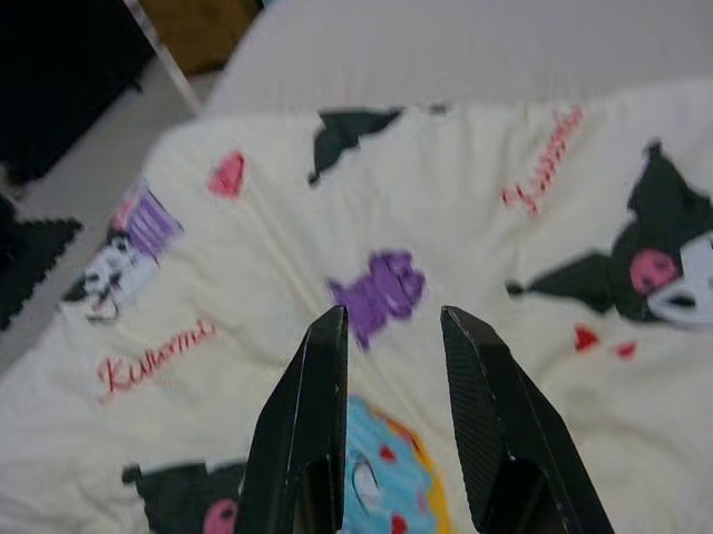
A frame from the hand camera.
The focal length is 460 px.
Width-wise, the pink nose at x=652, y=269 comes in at 1.6 in.
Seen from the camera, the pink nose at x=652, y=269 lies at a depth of 16.4 in.
